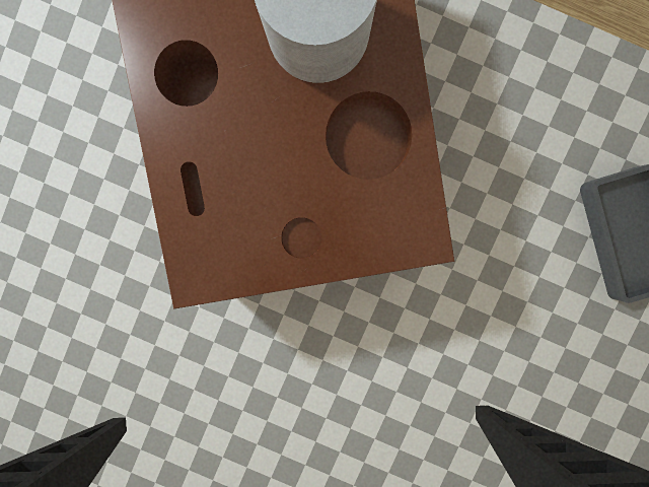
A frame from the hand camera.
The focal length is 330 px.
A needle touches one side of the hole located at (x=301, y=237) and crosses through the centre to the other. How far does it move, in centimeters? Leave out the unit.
2.1

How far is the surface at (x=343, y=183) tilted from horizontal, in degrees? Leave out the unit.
0

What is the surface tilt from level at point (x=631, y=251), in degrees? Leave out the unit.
0

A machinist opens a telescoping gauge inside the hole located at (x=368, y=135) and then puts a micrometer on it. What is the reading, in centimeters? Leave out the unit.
4.5

